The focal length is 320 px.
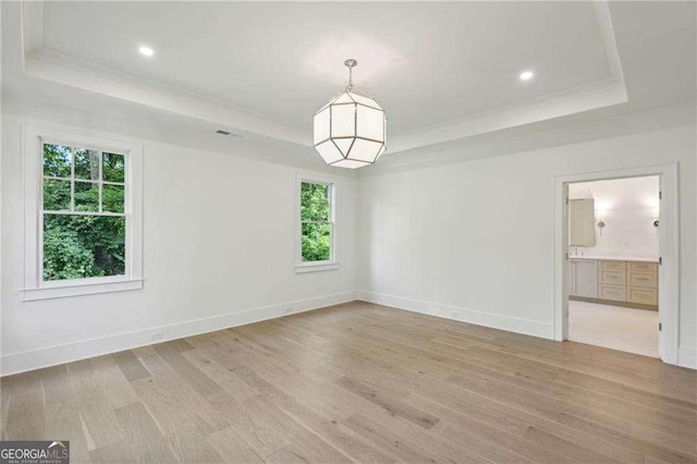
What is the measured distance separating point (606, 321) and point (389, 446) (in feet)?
15.8

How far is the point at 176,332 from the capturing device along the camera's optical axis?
4211 millimetres

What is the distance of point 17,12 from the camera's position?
203 centimetres

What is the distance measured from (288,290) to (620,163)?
4924mm

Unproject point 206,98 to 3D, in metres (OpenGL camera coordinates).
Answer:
(-1.66, 1.56, -3.75)

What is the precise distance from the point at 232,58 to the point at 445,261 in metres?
4.17

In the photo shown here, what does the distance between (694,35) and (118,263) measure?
18.7ft

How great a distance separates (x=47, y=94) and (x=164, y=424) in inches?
129

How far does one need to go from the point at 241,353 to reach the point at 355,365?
1354mm

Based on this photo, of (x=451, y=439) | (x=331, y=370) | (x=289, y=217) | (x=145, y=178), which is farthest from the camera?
(x=289, y=217)

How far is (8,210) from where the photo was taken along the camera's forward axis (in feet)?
10.3

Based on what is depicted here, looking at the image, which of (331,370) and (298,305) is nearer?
(331,370)

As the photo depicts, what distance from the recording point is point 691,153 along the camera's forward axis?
11.3 ft

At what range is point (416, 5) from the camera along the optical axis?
7.31 ft

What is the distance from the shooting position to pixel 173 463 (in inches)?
76.9

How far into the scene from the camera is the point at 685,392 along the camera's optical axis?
9.20ft

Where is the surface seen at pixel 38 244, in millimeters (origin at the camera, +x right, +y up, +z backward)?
(-3190, -129, -3311)

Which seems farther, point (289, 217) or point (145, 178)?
point (289, 217)

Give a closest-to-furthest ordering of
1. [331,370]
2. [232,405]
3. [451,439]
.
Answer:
[451,439] → [232,405] → [331,370]

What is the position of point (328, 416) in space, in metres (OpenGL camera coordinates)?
(-0.15, -1.41, -2.46)

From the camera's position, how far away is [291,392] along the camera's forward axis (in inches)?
111

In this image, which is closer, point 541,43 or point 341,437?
point 341,437

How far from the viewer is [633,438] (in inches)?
86.0
